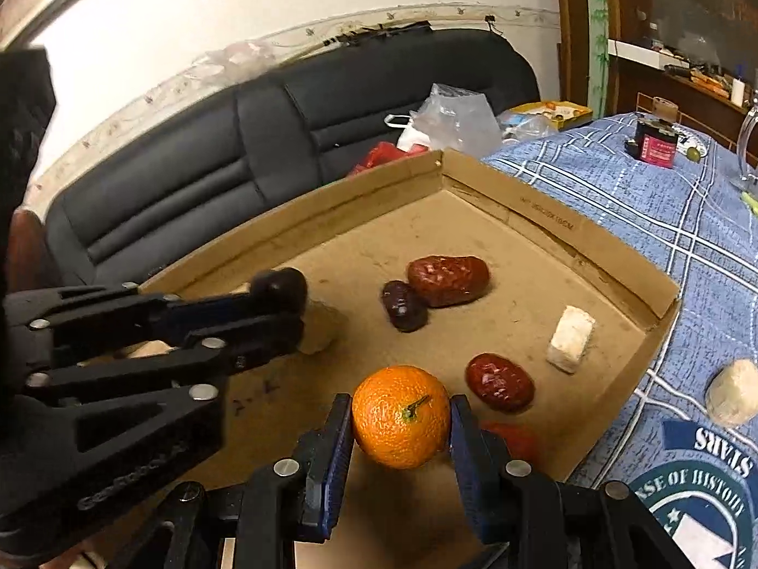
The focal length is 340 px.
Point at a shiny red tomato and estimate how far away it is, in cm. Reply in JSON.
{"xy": [522, 443], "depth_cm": 11.1}
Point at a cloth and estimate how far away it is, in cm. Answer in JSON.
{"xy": [637, 201], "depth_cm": 22.8}
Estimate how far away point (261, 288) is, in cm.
13.9
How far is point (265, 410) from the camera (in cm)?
15.0
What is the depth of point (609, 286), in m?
0.173
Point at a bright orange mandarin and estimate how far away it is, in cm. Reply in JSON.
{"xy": [400, 408], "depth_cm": 10.1}
